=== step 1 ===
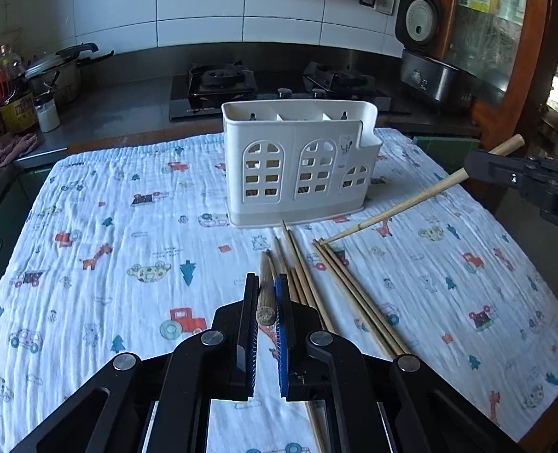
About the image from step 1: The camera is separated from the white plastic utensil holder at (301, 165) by 31 centimetres.
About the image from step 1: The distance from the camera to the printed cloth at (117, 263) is 29 centimetres.
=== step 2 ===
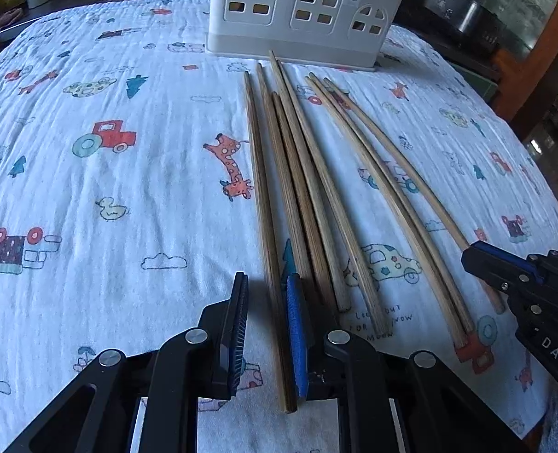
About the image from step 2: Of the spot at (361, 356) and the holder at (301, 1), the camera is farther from the holder at (301, 1).
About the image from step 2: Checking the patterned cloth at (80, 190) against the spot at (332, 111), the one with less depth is the patterned cloth at (80, 190).
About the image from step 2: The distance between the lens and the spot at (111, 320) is 10 centimetres.
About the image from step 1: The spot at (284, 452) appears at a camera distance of 17 centimetres.
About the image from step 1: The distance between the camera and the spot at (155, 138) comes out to 52 centimetres.
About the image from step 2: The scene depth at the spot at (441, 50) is 61 centimetres.
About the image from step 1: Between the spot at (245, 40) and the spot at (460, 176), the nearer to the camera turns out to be the spot at (460, 176).
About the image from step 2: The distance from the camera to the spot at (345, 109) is 22 centimetres.
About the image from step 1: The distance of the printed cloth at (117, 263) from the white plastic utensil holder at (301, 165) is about 24 centimetres.
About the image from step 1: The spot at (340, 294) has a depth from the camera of 29 centimetres.
